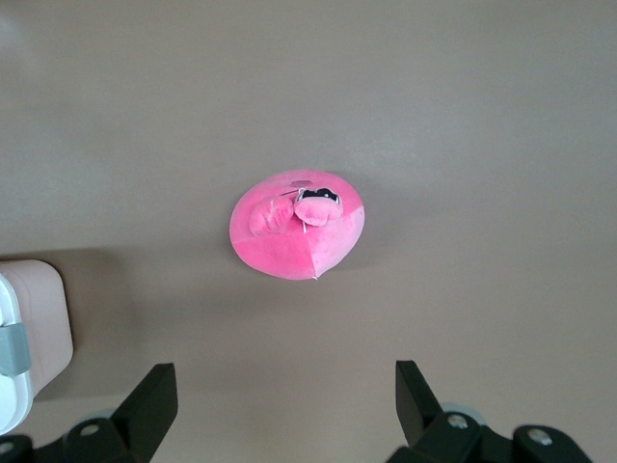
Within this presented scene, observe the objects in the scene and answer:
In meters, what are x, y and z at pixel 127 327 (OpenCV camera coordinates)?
(-0.307, 0.158, 0.622)

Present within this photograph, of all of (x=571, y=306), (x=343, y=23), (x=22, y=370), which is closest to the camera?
(x=22, y=370)

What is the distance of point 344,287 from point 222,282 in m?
0.201

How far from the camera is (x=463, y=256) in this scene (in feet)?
1.979

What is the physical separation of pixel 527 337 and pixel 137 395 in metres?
0.656

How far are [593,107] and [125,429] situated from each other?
0.720 meters

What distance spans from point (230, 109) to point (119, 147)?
0.188 metres

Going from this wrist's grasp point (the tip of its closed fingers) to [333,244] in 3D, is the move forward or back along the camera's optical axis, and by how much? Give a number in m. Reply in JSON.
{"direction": "forward", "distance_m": 0.300}

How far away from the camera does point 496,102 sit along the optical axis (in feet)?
1.879

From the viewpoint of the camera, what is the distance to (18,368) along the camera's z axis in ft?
1.542

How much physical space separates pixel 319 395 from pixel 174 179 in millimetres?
433

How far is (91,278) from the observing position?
612 mm

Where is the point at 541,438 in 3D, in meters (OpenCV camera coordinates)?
(0.059, 0.053, 0.095)

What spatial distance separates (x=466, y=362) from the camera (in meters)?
0.625

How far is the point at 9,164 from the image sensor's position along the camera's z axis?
1.938ft

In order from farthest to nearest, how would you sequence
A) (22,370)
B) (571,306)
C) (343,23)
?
(571,306), (343,23), (22,370)

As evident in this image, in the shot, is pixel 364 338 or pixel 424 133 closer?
pixel 424 133

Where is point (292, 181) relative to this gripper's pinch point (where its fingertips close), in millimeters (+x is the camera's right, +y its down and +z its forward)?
(-13, -127, 328)

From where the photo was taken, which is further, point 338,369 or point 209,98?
point 338,369

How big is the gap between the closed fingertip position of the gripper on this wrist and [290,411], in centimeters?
53.6

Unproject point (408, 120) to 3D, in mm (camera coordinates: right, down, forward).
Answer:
(151, -175, 577)

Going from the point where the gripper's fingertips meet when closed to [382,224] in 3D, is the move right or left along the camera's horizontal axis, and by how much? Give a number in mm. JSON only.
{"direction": "right", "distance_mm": 125}

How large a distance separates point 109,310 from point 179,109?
0.350 metres

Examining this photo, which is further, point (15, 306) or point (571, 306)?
point (571, 306)

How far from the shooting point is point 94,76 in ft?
1.882

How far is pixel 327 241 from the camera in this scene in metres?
0.456

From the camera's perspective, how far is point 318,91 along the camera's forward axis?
0.574 m
